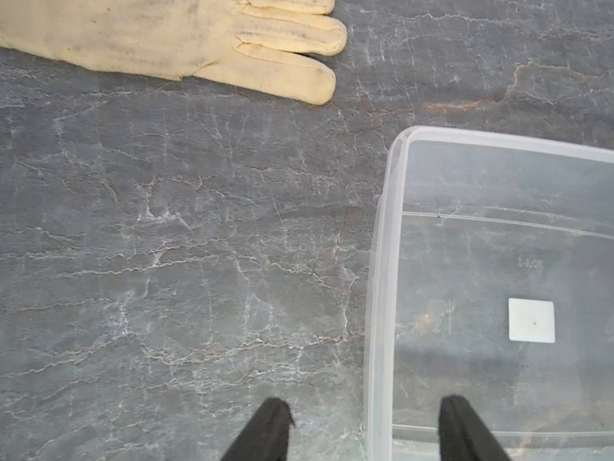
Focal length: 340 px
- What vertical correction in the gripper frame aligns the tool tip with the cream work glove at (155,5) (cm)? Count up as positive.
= 11.2
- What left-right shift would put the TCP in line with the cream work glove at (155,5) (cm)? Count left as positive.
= 15.3
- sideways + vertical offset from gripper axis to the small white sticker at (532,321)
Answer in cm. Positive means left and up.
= -14.1, -9.9
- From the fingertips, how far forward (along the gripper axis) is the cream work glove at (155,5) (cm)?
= 23.6
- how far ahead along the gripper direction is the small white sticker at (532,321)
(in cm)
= 14.6
